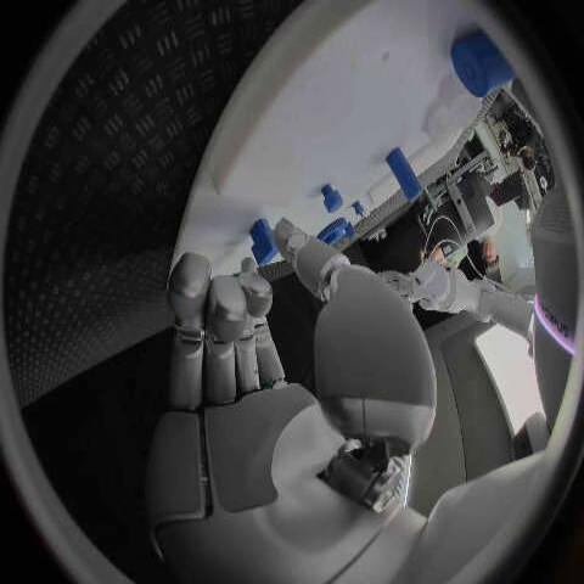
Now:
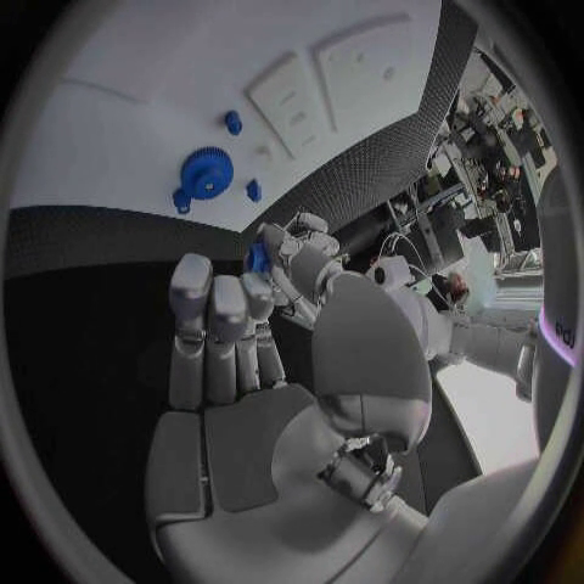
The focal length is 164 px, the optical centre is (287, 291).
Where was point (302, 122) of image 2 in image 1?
[387, 191]
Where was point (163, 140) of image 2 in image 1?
[319, 223]
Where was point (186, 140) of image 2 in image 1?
[329, 219]
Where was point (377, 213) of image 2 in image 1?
hidden
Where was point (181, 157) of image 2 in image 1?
[322, 227]
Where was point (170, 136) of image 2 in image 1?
[323, 220]
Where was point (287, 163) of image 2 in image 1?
[369, 207]
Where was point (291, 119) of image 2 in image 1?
[382, 194]
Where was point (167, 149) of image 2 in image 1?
[318, 226]
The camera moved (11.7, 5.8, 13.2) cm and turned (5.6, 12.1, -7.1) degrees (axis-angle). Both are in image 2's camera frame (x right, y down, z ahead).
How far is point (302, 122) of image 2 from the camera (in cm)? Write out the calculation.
Match in image 1: (387, 191)
Lens distortion: too large to triangulate
Estimated depth ≈ 14.6 cm
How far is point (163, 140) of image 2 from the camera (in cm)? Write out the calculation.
Match in image 1: (319, 223)
Lens distortion: too large to triangulate
Estimated depth ≈ 9.7 cm
